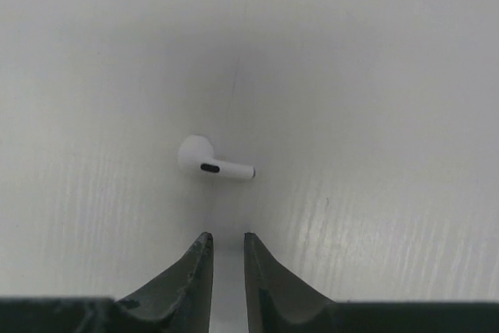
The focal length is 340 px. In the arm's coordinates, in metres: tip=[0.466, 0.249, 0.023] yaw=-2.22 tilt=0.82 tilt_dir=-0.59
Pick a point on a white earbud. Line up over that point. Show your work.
White earbud: pixel (196, 154)
Spot straight below the gripper: (229, 239)
Gap right in the image ≈ -0.014 m
Gap up in the image ≈ 0.037 m
Image right, in the arm's axes = (cos(yaw), sin(yaw)) = (cos(-2.22), sin(-2.22)) = (-0.605, -0.797)
Image up, in the arm's axes = (-sin(yaw), cos(yaw)) = (0.797, -0.605)
Move = gap right × image right + gap up × image up = -0.014 × (-0.605, -0.797) + 0.037 × (0.797, -0.605) = (0.038, -0.011) m
Goal = tip + move = (0.466, 0.249) + (0.038, -0.011) = (0.504, 0.238) m
Distance to move = √(0.038² + (-0.011)²) = 0.040 m
Already lined up (within 0.02 m)? 0.040 ≥ 0.02, so no
